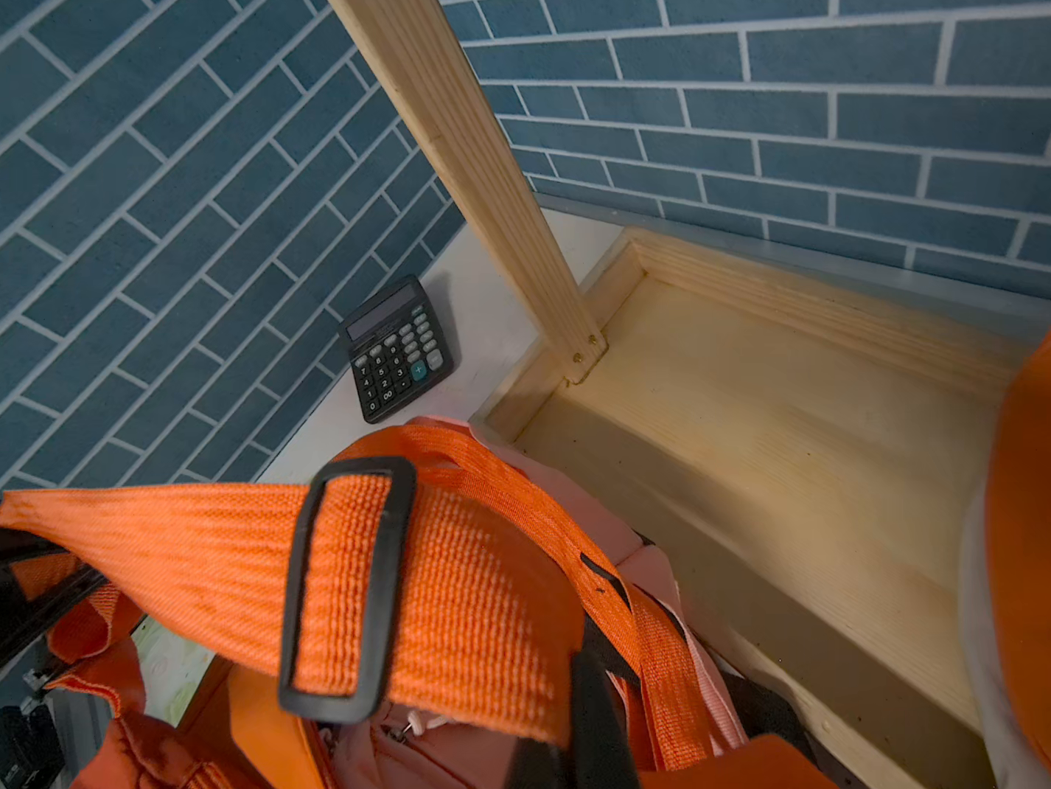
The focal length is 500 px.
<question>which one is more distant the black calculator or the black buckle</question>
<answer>black calculator</answer>
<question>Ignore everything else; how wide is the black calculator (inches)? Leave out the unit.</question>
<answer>4.6</answer>
